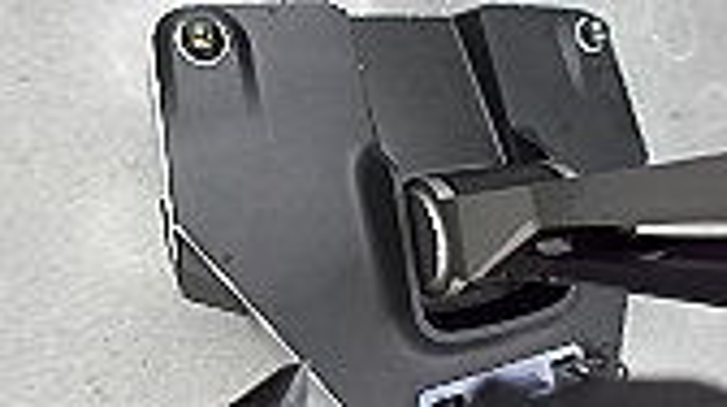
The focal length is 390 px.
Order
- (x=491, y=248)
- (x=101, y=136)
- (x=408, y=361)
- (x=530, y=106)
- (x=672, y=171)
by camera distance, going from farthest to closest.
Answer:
(x=101, y=136) → (x=530, y=106) → (x=408, y=361) → (x=491, y=248) → (x=672, y=171)

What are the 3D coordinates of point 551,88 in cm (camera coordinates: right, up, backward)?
(26.3, 16.1, -54.9)

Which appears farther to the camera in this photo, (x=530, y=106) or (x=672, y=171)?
(x=530, y=106)

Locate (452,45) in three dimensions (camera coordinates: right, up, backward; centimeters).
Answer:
(13.1, 23.3, -57.7)

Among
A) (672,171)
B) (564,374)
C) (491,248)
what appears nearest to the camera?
(672,171)

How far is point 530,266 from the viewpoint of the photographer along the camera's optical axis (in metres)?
0.319

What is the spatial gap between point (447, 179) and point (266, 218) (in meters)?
0.189

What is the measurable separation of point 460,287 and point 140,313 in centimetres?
55.2

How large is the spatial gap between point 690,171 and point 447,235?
0.636 feet

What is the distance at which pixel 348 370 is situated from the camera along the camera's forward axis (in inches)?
15.57

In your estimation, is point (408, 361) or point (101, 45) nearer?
point (408, 361)

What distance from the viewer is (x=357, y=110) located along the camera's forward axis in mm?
458

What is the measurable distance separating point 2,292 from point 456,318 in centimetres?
68.2

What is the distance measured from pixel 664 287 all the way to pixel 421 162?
31.6cm

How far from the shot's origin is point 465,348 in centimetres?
43.3

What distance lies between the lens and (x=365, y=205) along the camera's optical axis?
42.7 centimetres

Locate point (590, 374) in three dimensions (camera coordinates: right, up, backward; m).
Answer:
(0.277, -0.209, -0.478)

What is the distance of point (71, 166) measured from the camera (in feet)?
2.097

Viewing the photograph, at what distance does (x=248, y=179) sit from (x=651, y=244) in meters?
0.351

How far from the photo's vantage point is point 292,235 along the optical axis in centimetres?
40.7

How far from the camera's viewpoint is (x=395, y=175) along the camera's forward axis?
40.6 cm

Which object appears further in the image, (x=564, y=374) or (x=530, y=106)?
(x=530, y=106)

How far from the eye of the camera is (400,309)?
411 mm
